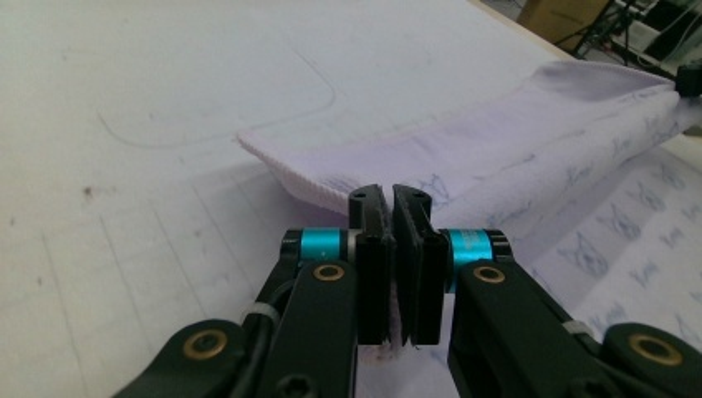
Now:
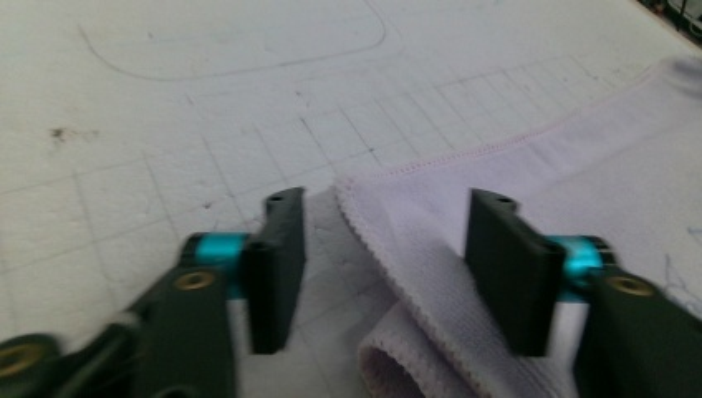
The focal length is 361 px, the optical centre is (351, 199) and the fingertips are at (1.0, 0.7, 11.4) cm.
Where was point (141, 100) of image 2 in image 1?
[146, 163]
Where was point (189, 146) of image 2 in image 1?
[183, 193]
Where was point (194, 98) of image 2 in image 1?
[185, 158]
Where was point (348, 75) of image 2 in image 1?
[304, 131]
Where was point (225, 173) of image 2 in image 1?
[210, 210]
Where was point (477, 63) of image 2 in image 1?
[411, 112]
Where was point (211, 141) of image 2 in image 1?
[199, 188]
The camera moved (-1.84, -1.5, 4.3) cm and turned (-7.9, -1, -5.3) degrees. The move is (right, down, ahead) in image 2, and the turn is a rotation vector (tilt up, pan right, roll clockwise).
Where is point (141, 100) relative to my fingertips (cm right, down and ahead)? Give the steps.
Same point in image 1: (146, 163)
Lens distortion: small
Corrected for the turn = (146, 163) rotated by (7.9, 1, 5.3) degrees = (155, 93)
Shift in x = 155 - 141 = 14 px
Pixels from centre = 155 - 351 = -196 px
Depth = (focal length * move right - pixels from centre * move ahead) / shift = (361 * (-1.84) - (-196) * 4.3) / 14 = (-664.24 - (-842.8)) / 14 = 178.56 / 14 = 12.8 cm
Right of the camera = (x - centre x) * depth / focal length = (141 - 351) * 12.8 / 361 = -7.4 cm
Down from the camera = (y - centre y) * depth / focal length = (100 - 199) * 12.8 / 361 = -3.5 cm
Offset = (right, down, depth) - fingertips = (-7.4, -3.5, 12.8) - (1.0, 0.7, 11.4) = (-8.4, -4.2, 1.4) cm
If I closed now, would that point be between the fingertips? no
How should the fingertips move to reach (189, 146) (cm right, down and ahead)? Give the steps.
Same point in image 1: (183, 193)
Lens distortion: small
Corrected for the turn = (183, 193) rotated by (7.9, 1, 5.3) degrees = (192, 128)
Shift in y = 128 - 146 = -18 px
Pixels from centre = 128 - 199 = -71 px
Depth = (focal length * move down - pixels from centre * move ahead) / shift = (361 * (-1.5) - (-71) * 4.3) / (-18) = (-541.5 - (-305.3)) / (-18) = -236.2 / (-18) = 13.1 cm
Right of the camera = (x - centre x) * depth / focal length = (189 - 351) * 13.1 / 361 = -5.9 cm
Down from the camera = (y - centre y) * depth / focal length = (146 - 199) * 13.1 / 361 = -1.9 cm
Offset = (right, down, depth) - fingertips = (-5.9, -1.9, 13.1) - (1.0, 0.7, 11.4) = (-6.9, -2.6, 1.7) cm
If I closed now, would that point be between the fingertips? no
